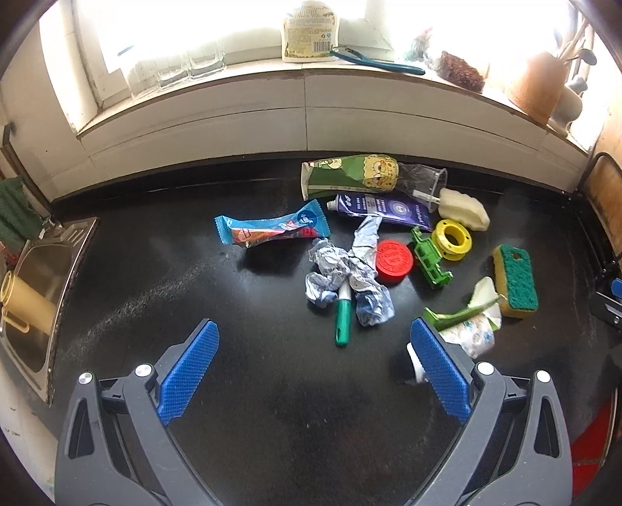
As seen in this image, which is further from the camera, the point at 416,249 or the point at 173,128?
the point at 173,128

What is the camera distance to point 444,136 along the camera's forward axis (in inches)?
11.62

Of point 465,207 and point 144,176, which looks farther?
point 144,176

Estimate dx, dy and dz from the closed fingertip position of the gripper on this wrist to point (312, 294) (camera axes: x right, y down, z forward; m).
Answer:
(0.001, 0.008, 0.114)

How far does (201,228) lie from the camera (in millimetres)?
314

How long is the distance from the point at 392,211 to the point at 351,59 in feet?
0.708

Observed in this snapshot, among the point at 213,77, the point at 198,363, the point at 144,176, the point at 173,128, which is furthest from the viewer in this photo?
the point at 144,176

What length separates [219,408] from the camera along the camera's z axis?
189mm

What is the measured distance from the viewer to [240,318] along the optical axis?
0.244 meters

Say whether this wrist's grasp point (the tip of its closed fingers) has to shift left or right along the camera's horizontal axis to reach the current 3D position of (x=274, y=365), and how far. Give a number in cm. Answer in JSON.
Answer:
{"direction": "left", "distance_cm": 3.7}

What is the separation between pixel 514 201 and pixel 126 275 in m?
0.693

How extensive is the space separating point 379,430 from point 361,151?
36.3 cm

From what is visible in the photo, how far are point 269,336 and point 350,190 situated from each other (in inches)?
8.44

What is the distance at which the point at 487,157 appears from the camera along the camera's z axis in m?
0.311

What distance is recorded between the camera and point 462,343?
0.610ft

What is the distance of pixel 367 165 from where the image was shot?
11.74 inches

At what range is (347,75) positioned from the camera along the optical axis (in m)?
0.237

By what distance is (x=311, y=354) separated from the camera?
222 millimetres

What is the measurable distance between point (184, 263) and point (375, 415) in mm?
286

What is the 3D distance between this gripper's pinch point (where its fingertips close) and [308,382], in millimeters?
118

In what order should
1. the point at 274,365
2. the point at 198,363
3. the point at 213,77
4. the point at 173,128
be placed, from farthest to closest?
the point at 173,128 > the point at 213,77 > the point at 274,365 > the point at 198,363

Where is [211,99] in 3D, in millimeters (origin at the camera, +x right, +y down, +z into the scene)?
(-137, -210, 258)

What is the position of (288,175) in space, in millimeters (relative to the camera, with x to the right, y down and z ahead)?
(-36, -121, 359)

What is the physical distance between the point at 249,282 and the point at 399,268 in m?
0.171

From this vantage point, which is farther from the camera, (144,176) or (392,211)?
(144,176)

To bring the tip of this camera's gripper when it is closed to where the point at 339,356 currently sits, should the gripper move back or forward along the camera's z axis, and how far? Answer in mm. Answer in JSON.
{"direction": "forward", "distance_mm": 90}

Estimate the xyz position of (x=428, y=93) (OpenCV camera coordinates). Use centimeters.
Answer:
(16.0, -21.6, 24.3)
